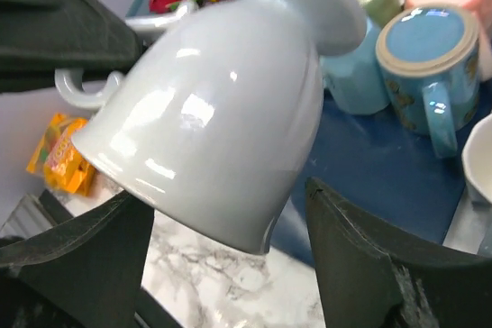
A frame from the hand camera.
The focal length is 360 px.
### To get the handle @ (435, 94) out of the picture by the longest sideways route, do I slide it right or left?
left

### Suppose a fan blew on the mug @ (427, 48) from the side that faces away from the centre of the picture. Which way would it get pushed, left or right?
left

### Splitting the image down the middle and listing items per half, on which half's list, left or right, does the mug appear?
right

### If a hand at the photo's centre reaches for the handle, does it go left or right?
right

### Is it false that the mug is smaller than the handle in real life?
yes

